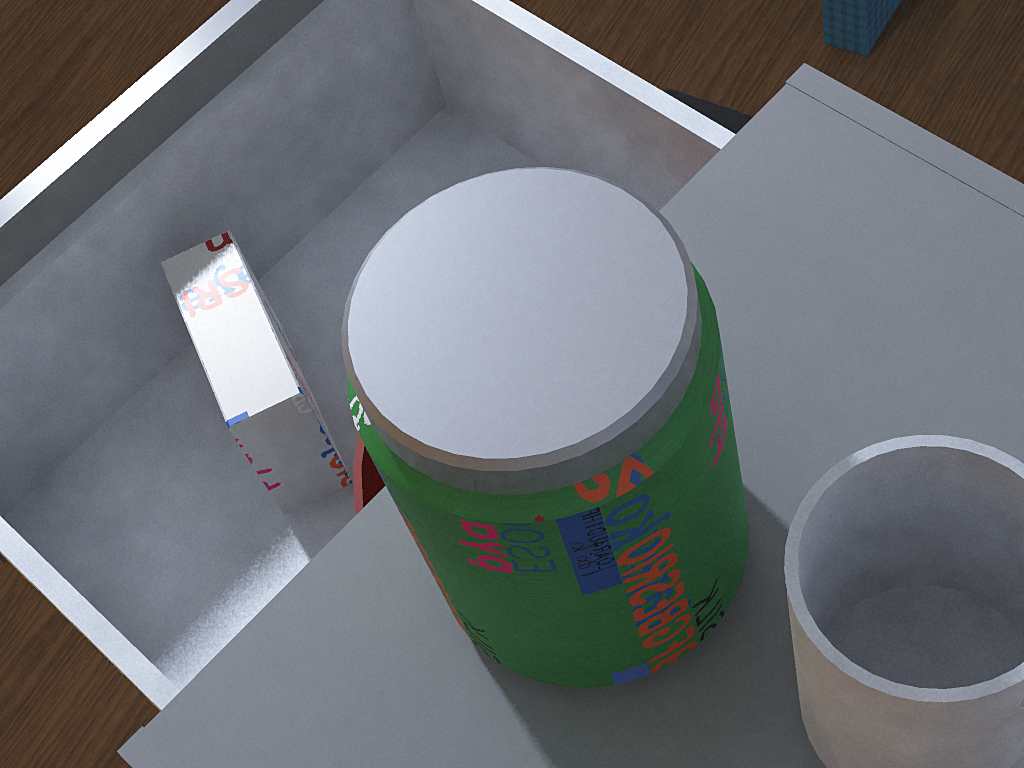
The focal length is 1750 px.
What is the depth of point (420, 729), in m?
0.481
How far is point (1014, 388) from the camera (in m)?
0.501
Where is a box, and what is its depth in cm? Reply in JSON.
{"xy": [255, 373], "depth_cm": 62.0}
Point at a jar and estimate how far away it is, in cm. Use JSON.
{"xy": [553, 421], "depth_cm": 37.6}
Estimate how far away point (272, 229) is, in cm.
71.7
